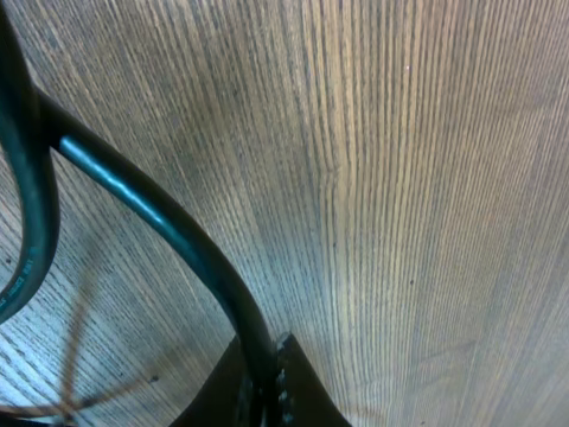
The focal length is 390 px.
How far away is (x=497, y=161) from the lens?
0.165 m

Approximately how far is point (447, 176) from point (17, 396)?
197mm

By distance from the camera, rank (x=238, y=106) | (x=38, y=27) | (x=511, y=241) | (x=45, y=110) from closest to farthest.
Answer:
(x=45, y=110)
(x=38, y=27)
(x=238, y=106)
(x=511, y=241)

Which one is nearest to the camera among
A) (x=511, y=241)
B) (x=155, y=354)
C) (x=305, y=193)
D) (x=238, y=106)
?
(x=238, y=106)

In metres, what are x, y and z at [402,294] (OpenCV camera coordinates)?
(0.060, 0.041, 0.198)

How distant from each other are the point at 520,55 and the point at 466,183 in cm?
5.2

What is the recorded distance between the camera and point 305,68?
0.114 metres

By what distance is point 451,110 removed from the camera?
0.141 m

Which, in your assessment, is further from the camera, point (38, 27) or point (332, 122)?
point (332, 122)

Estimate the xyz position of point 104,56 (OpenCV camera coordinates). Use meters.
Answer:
(-0.045, -0.039, 0.094)

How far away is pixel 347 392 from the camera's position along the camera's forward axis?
9.46 inches

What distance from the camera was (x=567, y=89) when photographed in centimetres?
15.5

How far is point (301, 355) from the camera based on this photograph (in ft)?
0.258

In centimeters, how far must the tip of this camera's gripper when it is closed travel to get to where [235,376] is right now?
2.7

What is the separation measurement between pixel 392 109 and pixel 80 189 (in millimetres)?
103

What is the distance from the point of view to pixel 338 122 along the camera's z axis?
0.128 meters

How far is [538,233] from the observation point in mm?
208

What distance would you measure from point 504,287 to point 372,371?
3.64 inches

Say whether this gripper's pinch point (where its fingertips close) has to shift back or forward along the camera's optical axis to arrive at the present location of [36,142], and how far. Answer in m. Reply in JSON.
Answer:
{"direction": "back", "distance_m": 0.034}

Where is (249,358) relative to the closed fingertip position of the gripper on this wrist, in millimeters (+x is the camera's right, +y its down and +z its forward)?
(-2, -6, -22)

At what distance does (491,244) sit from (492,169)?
0.051 m

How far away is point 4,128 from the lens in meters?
0.060

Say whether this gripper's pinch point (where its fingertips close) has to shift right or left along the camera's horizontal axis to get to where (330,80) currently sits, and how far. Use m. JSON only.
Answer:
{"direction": "right", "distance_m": 0.019}

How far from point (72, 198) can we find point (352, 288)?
12.4 cm

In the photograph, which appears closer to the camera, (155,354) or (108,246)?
(108,246)

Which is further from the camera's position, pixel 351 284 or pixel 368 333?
pixel 368 333

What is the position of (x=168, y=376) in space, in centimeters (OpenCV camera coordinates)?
(-5.3, 7.5, 17.4)
